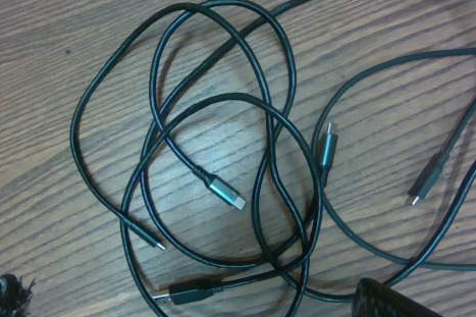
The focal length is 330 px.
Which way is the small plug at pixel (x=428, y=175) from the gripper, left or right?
Right.

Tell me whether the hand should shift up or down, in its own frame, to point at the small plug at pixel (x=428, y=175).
Down.

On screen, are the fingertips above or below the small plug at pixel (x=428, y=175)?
Below.

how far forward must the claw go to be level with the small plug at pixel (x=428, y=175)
12.6 cm.

